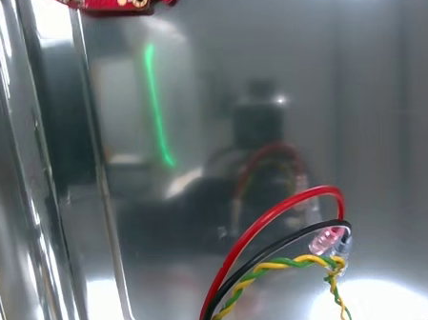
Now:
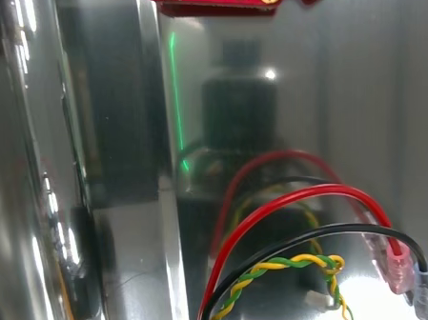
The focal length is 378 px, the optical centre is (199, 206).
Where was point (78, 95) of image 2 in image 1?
[35, 71]
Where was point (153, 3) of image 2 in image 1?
[78, 11]
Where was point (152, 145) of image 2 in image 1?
[82, 101]
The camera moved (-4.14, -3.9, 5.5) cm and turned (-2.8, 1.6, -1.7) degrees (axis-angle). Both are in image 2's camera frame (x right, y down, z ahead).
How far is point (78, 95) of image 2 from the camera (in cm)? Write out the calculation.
In image 1: (35, 71)
Lens distortion: small
With the camera's turn undone = (35, 71) rotated by (2.8, -1.6, 1.7) degrees = (23, 43)
Parallax in x = 23 - 78 = -55 px
Pixels from centre = 23 - 199 = -176 px
Depth = (focal length * move right - pixels from centre * move ahead) / parallax = (378 * (-4.14) - (-176) * 5.5) / (-55) = (-1564.92 - (-968)) / (-55) = -596.92 / (-55) = 10.9 cm
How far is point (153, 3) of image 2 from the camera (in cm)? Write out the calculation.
In image 1: (78, 11)
Lens distortion: small
With the camera's turn undone = (78, 11) rotated by (2.8, -1.6, 1.7) degrees = (69, -19)
Parallax in x = 69 - 153 = -84 px
Pixels from centre = 69 - 199 = -130 px
Depth = (focal length * move right - pixels from centre * move ahead) / parallax = (378 * (-4.14) - (-130) * 5.5) / (-84) = (-1564.92 - (-715)) / (-84) = -849.92 / (-84) = 10.1 cm
